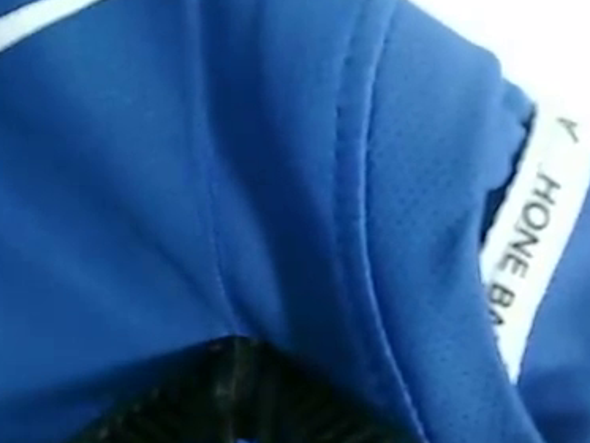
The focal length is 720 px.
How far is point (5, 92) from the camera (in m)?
0.111
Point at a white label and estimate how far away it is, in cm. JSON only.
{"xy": [537, 238], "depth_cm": 11.3}
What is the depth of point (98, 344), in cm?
12.3
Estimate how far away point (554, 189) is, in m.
0.111
